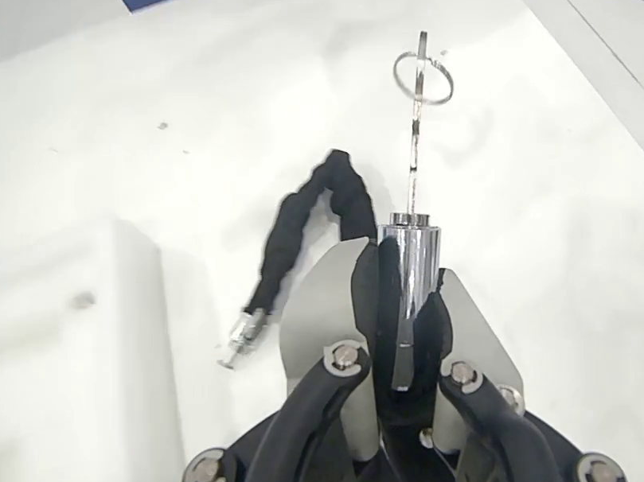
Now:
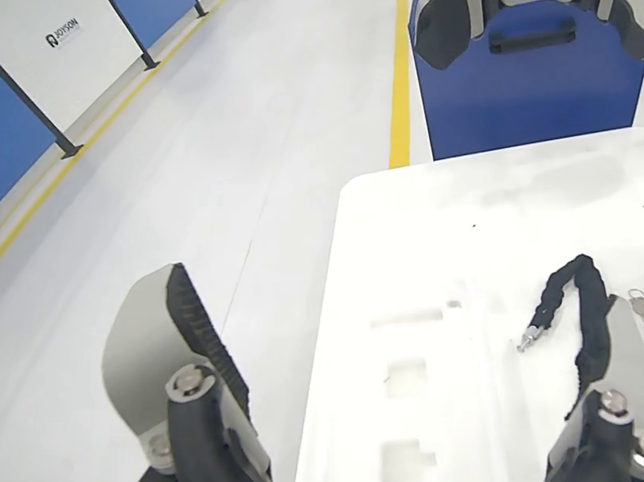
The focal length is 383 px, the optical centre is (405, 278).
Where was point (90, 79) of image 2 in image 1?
out of view
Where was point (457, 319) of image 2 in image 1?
[85, 333]
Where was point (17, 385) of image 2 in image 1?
out of view
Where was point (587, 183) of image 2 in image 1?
[359, 23]
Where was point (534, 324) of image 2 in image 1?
[249, 310]
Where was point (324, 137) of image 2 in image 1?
[66, 33]
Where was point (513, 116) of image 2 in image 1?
out of view
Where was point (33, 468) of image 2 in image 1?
out of view
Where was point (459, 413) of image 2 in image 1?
out of view
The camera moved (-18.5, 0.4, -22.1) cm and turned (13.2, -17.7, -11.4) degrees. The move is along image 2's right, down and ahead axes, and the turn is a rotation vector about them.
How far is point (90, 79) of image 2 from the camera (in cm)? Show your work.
Same point in image 1: out of view, so can't triangulate
Depth ≈ 298.5 cm
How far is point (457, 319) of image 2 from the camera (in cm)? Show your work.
Same point in image 1: (85, 333)
Lens distortion: too large to triangulate
Depth ≈ 47.3 cm
